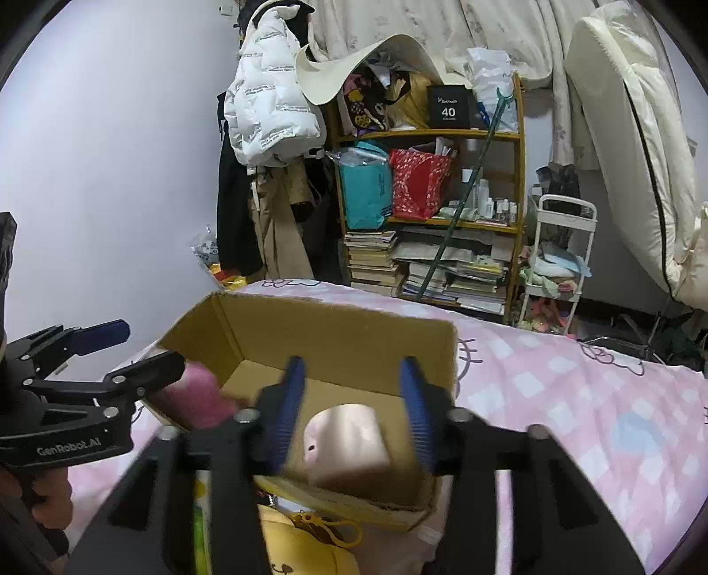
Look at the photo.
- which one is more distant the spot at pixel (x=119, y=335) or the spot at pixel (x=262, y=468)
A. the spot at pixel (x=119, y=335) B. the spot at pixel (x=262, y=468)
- A
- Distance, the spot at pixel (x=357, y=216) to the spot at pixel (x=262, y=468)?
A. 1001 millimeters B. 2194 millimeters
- A
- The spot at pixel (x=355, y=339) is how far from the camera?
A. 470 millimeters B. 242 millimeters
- B
